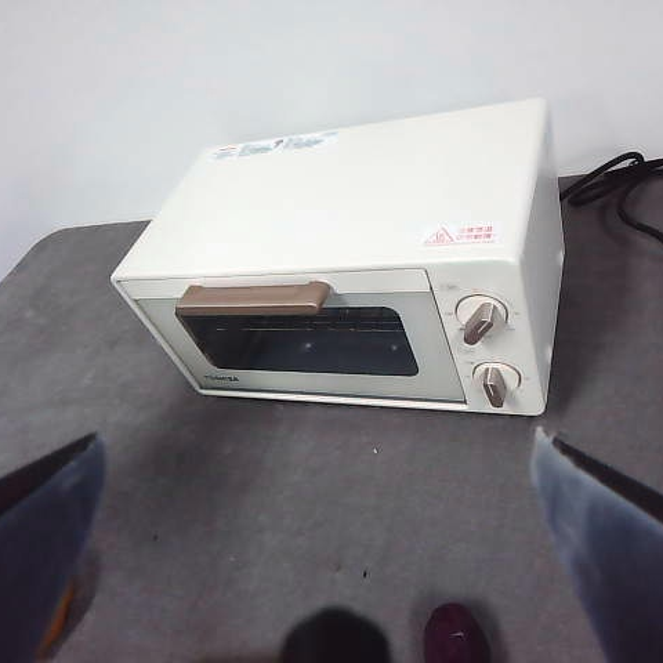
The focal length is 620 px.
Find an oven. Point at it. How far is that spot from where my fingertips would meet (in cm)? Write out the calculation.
Where the fingertips would meet: at (326, 449), depth ≈ 13.4 cm
Oven: at (359, 236), depth ≈ 47.6 cm
Ahead = object depth - fingertip depth = 47.6 - 13.4 = 34.2 cm
Right of the fingertips ≈ 2.5 cm
Down from the fingertips ≈ -9.7 cm
Total distance = √(ahead² + right² + down²) = √(34.2² + 2.5² + (-9.7)²) = 35.6 cm
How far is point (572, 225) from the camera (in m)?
0.712
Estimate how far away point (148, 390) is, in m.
0.753
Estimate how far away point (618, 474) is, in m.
0.113
